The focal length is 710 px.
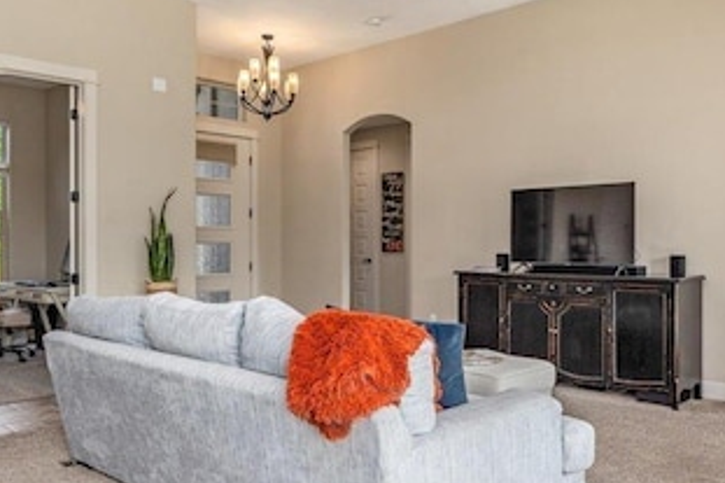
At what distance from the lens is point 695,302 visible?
4.78 m

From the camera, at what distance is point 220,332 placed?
103 inches

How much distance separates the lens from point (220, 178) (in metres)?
7.89

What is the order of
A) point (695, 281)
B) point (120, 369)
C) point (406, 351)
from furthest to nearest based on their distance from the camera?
point (695, 281), point (120, 369), point (406, 351)

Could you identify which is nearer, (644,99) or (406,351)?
(406,351)

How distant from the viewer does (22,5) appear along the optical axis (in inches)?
196

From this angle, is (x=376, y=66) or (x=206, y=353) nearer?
(x=206, y=353)

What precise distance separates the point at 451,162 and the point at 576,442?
13.7ft

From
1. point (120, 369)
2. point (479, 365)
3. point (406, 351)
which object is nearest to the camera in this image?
point (406, 351)

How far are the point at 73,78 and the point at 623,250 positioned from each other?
416cm

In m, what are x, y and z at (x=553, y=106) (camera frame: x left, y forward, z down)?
(-1.57, 5.68, -1.11)

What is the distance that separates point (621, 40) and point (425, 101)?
201 centimetres

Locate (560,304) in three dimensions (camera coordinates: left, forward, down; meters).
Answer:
(-1.44, 5.03, 0.45)

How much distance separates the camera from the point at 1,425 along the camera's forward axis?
4.48 m

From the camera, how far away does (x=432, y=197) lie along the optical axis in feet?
21.8

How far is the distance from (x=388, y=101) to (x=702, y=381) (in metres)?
3.87

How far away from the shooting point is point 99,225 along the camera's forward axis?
5.40 meters

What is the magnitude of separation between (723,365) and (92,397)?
400 cm

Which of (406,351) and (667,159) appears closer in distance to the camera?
(406,351)

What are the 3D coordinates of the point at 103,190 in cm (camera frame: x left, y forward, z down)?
(192, 542, -39)

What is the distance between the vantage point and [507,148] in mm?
6009

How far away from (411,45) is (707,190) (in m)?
3.18

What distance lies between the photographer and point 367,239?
8.22m
